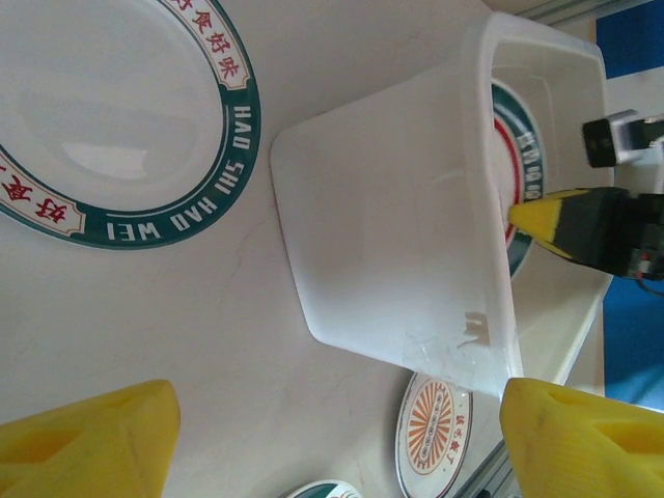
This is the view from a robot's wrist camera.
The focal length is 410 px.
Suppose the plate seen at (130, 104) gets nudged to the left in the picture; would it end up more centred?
no

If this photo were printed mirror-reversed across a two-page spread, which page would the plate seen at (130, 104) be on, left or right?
right

